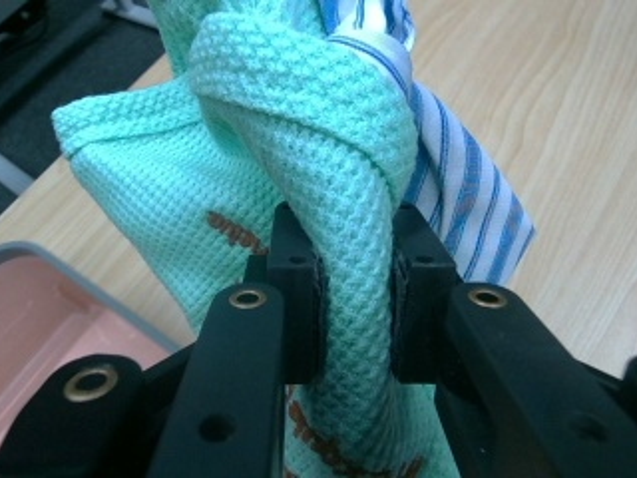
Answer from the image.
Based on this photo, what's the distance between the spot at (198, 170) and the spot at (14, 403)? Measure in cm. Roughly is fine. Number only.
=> 29
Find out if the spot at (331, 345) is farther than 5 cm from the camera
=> Yes.
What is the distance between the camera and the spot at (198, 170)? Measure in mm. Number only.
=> 120
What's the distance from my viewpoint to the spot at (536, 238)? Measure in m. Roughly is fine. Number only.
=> 0.30
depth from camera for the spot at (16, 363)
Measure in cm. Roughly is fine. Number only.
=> 30
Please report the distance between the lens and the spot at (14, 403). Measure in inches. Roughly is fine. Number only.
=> 12
